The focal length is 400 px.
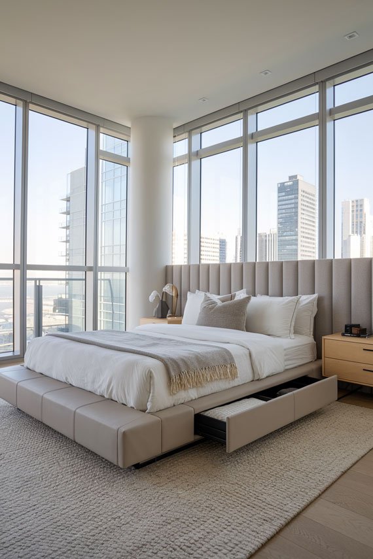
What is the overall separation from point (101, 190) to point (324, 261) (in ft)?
11.2

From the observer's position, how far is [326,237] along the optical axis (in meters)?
4.43

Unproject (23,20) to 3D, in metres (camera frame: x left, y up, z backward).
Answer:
(1.48, 2.36, -3.63)

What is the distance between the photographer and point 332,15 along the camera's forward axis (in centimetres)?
354

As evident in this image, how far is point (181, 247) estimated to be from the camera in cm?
601

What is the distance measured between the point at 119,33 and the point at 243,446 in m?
3.79

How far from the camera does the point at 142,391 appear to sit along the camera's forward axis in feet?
7.70

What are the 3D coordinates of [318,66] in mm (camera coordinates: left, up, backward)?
(-1446, 2340, -4383)

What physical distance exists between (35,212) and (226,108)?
9.55 feet

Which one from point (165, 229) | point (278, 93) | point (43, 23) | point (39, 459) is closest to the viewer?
point (39, 459)

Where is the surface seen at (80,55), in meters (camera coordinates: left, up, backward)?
(1.12, 2.35, -4.19)

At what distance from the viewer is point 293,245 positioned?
15.8 ft

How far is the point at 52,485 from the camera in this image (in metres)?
2.07

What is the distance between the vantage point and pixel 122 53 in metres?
4.15

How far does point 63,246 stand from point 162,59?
2.68m

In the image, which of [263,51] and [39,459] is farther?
[263,51]

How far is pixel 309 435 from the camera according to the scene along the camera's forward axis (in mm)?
2750

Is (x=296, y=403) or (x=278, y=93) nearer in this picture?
(x=296, y=403)

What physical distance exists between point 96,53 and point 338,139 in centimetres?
277

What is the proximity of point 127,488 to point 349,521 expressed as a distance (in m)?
1.06

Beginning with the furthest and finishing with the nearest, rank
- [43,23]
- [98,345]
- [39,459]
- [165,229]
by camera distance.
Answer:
1. [165,229]
2. [43,23]
3. [98,345]
4. [39,459]

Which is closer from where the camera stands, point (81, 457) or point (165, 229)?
point (81, 457)

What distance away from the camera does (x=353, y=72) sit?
4285 mm
